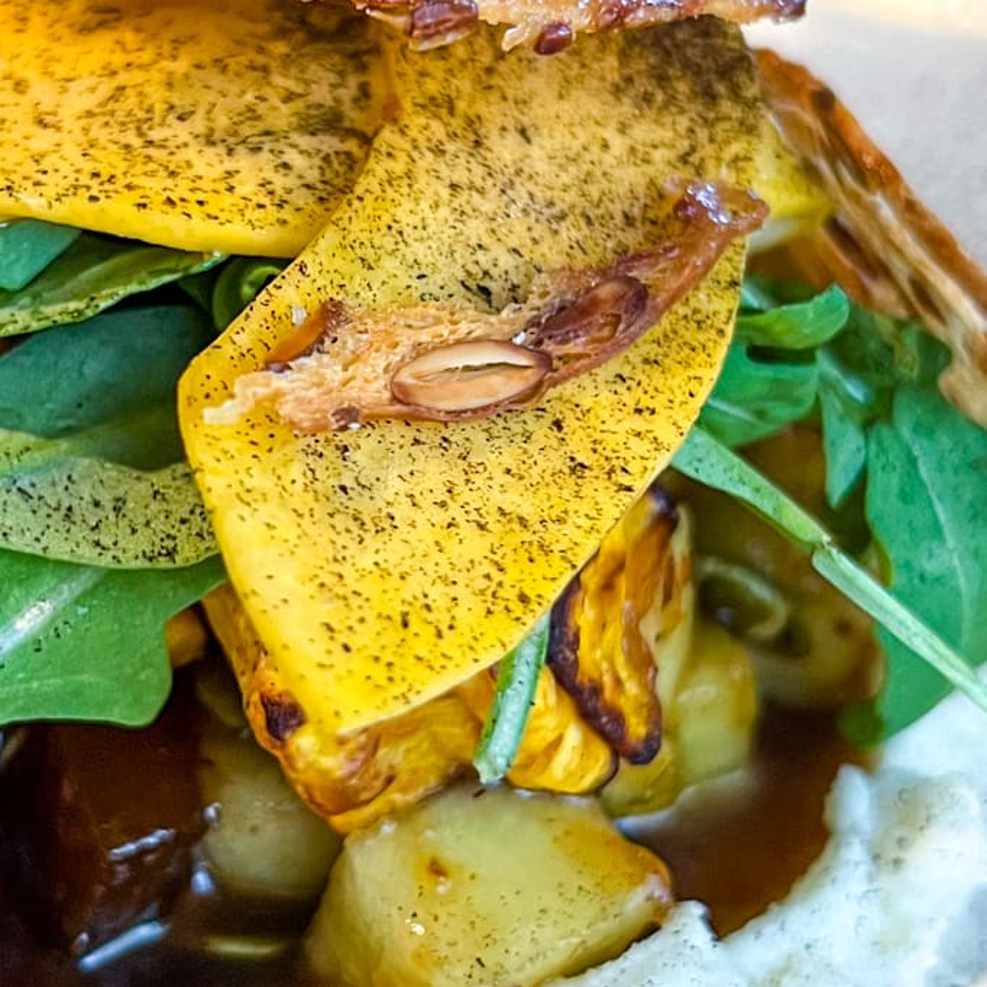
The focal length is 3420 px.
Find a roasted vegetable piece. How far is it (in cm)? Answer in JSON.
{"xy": [510, 482], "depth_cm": 22.2}
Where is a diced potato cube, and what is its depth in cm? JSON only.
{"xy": [481, 902], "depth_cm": 23.3}
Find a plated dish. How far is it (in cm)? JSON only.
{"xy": [197, 508], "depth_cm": 23.4}
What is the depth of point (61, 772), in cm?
24.1
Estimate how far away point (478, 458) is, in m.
0.223
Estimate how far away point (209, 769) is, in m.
0.243
